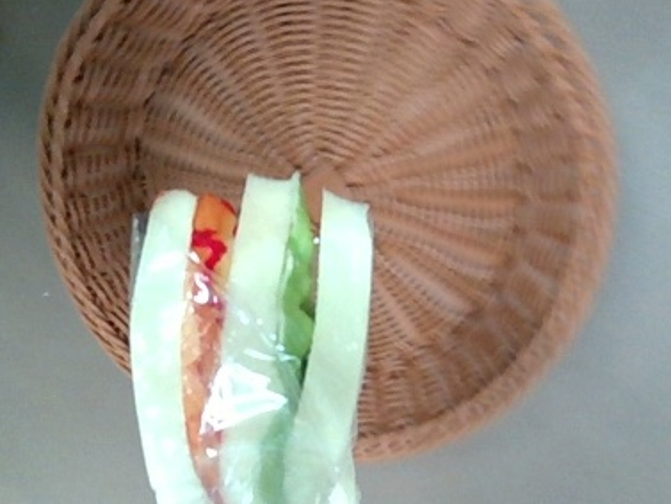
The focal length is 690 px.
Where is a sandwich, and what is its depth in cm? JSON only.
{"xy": [253, 365], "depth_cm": 13.7}
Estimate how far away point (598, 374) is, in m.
0.410
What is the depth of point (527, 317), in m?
0.362
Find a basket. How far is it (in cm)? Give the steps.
Pixel: (449, 82)
Edges: (57, 55), (604, 261)
Size in pixels = √((604 − 57)² + (261 − 55)²) = 585 px
True size ≈ 28.7 cm
Distance = focal length × true size / size in pixels = 690 × 28.7 / 585 = 33.9 cm
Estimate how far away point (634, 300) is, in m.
0.392
